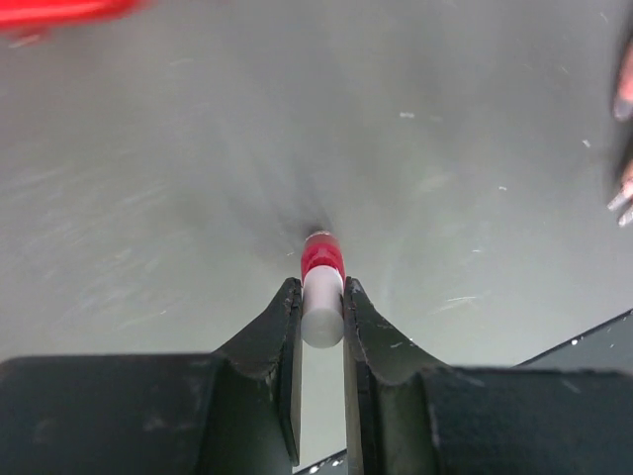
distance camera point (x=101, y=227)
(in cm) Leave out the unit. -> 18.3
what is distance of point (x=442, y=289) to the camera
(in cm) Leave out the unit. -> 23.3
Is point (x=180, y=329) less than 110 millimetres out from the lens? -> Nope.
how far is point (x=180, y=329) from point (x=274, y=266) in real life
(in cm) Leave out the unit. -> 6.2
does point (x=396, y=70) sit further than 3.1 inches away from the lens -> Yep.
